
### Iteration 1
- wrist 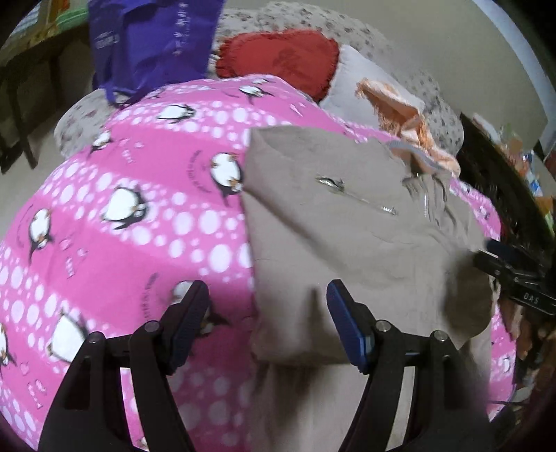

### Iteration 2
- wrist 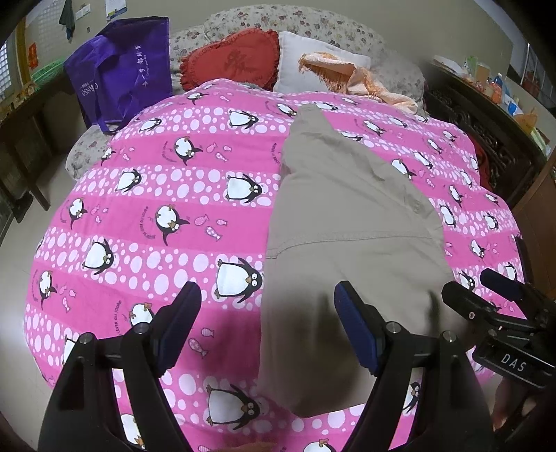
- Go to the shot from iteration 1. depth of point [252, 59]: 521 mm
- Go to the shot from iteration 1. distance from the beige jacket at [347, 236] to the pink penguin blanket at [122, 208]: 209 mm
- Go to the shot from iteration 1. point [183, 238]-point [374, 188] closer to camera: point [183, 238]
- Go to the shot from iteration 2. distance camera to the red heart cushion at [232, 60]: 619 mm
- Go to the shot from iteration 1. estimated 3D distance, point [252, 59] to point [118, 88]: 415 mm
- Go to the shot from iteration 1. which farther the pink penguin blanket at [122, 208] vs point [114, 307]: the pink penguin blanket at [122, 208]
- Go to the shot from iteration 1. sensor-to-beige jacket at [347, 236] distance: 183 mm
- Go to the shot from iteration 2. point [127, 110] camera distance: 425 mm
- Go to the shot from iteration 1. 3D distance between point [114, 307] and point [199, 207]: 116 mm
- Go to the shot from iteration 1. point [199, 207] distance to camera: 190 mm
